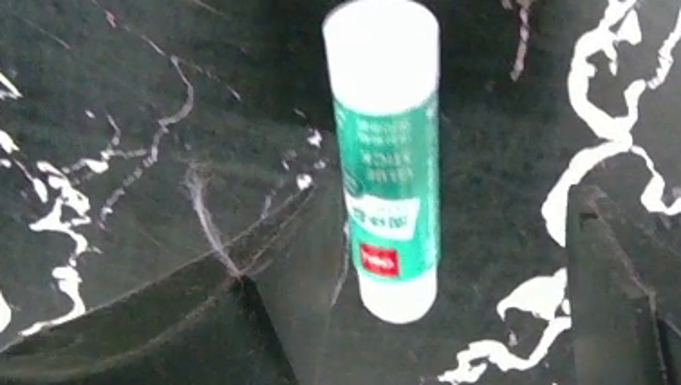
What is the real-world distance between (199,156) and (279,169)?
0.017 m

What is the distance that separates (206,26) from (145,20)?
1.1 centimetres

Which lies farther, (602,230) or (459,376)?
(459,376)

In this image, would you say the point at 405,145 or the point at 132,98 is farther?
the point at 132,98

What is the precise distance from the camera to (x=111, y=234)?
199 millimetres

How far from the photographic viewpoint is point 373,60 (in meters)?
0.133

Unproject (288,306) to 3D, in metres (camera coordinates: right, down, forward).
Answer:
(-0.007, 0.015, 0.114)

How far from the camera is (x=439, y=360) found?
226 mm

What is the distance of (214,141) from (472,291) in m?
0.076

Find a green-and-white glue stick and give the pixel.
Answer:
(383, 158)

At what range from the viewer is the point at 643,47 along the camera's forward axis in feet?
0.475

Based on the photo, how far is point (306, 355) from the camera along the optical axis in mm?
127

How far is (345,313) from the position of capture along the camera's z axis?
0.213 meters

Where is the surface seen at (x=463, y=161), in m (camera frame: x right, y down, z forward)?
(0.027, -0.007, 0.171)

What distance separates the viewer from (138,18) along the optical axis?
15.4cm

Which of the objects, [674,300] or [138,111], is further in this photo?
[138,111]

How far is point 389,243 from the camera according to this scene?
0.162 m

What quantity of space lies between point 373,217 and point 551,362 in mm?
95
